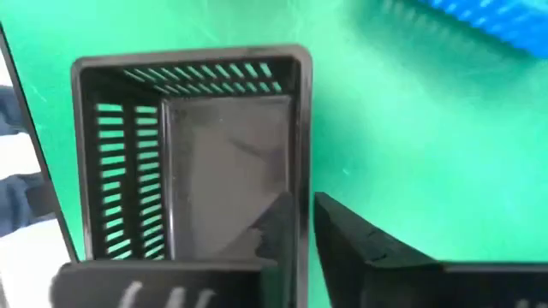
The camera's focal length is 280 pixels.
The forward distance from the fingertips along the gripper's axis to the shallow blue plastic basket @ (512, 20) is 3.4 centimetres.
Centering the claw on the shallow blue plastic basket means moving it 8.9 centimetres to the right and 6.9 centimetres up.
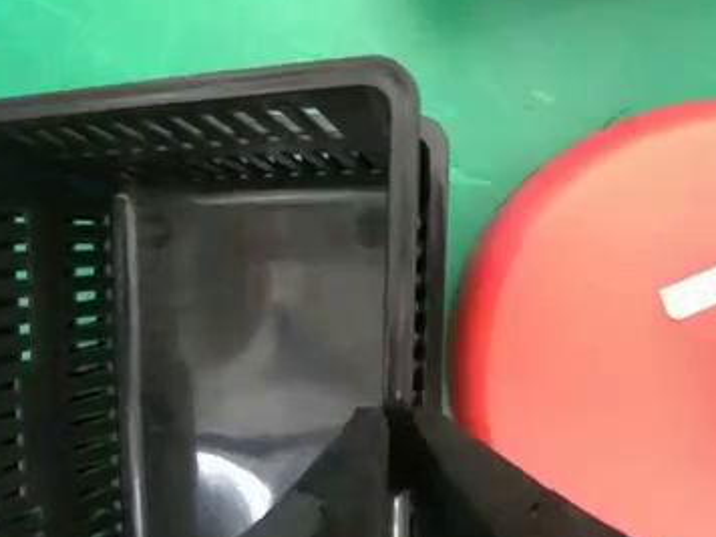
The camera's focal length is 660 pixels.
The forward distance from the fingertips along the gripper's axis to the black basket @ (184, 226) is 11.1 centimetres.
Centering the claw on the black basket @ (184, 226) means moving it 5.9 centimetres to the left and 1.1 centimetres up.
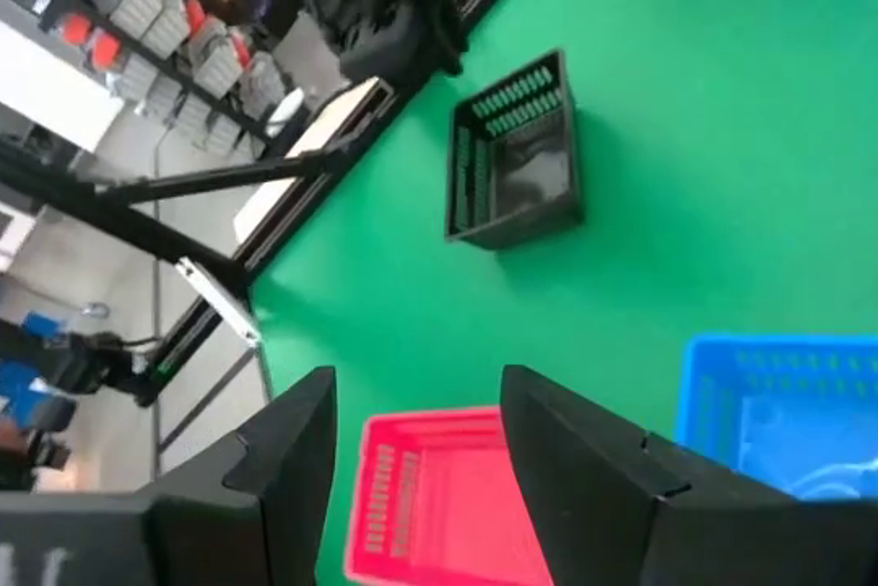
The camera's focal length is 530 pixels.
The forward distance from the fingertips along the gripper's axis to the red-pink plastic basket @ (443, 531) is 20.4 centimetres.
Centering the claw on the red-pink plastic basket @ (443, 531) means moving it 4.3 centimetres to the right and 23.9 centimetres down.
